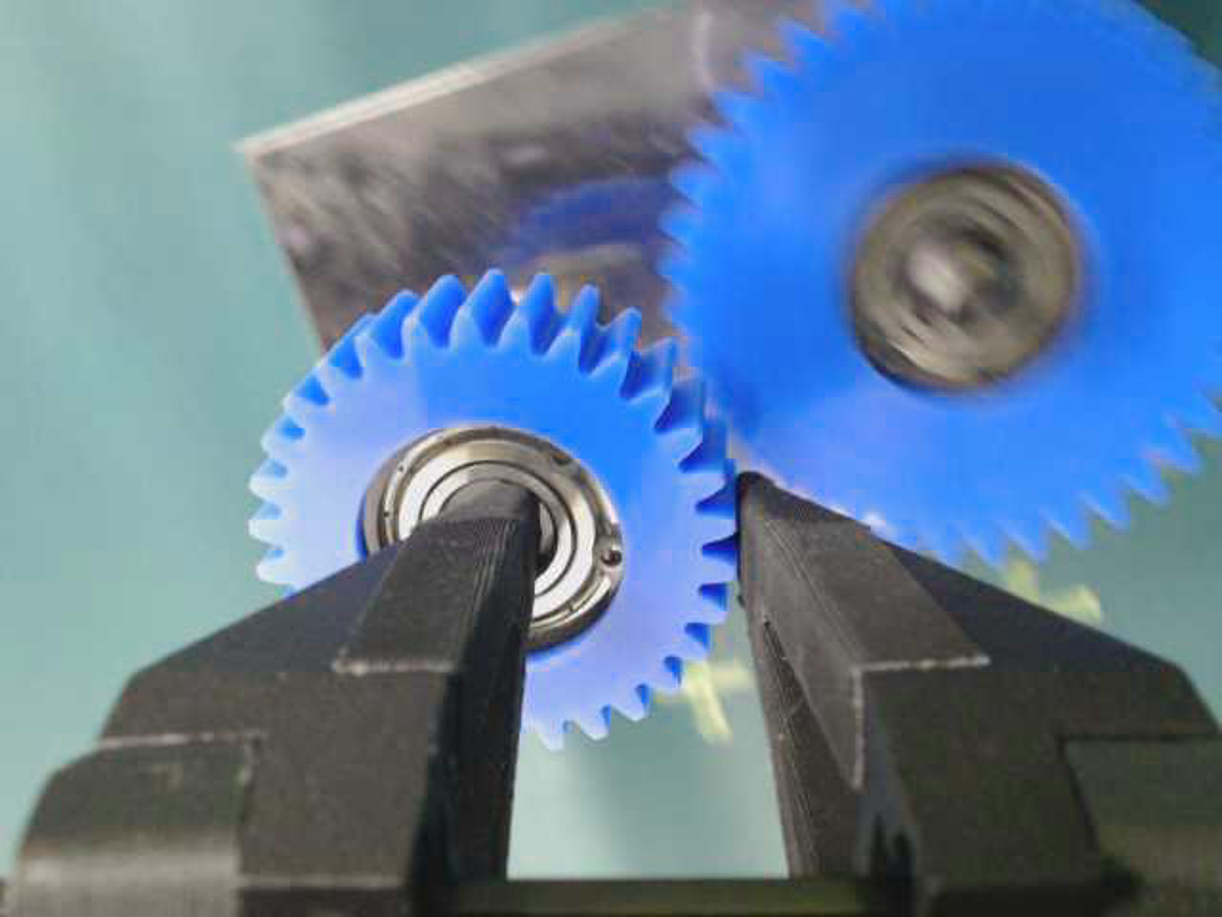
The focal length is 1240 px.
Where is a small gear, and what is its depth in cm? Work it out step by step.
Position in the image: (485, 381)
Edge pixels: (316, 368), (724, 605)
Apparent size = sqrt((724 - 316)^2 + (605 - 368)^2) = 472 px
Real size ≈ 6.3 cm
Distance from the camera = focal length * real size / apparent size = 1240 * 6.3 / 472 = 16.6 cm
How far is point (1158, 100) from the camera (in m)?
0.163
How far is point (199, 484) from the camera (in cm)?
26.8
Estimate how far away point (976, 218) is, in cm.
17.1
